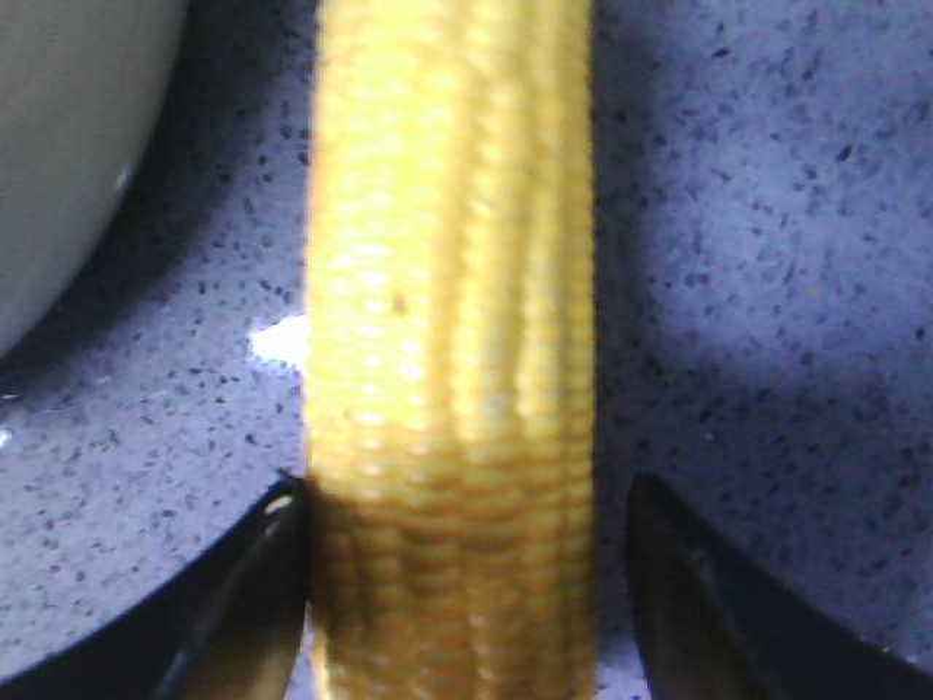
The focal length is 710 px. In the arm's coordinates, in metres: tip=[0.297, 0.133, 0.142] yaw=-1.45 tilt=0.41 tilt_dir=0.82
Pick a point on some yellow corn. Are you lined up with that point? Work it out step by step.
Yellow corn: pixel (448, 414)
Spot straight below the gripper: (476, 528)
Gap right in the image ≈ 0.003 m
Gap up in the image ≈ 0.023 m
Image right, in the arm's axes = (cos(yaw), sin(yaw)) = (cos(-1.45), sin(-1.45)) = (0.121, -0.993)
Image up, in the arm's axes = (-sin(yaw), cos(yaw)) = (0.993, 0.121)
Move = gap right * image right + gap up * image up = 0.003 * (0.121, -0.993) + 0.023 * (0.993, 0.121) = (0.023, 0.000) m
Goal = tip + move = (0.297, 0.133) + (0.023, 0.000) = (0.320, 0.133) m
Distance to move = sqrt(0.023^2 + 0.000^2) = 0.023 m
Lined up (within 0.02 m)? 0.023 >= 0.02, so no
